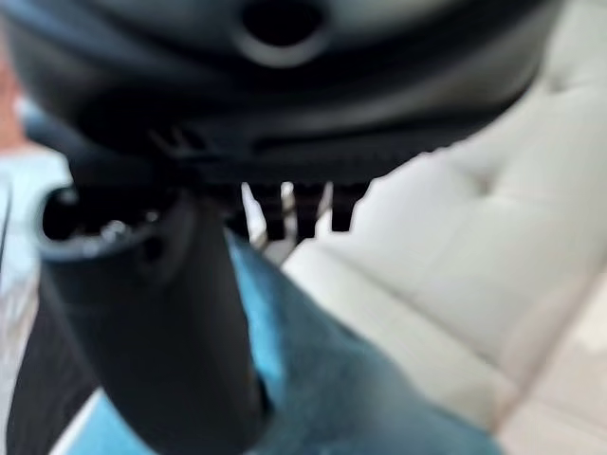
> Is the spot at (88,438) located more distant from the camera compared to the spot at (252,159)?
Yes.
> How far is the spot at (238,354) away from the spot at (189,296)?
2.8 centimetres.
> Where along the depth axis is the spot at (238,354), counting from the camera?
8.6 centimetres.
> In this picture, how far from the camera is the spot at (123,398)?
7.6 centimetres.
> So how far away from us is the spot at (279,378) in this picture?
10.3 centimetres.
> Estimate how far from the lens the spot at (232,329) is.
8.3 centimetres.
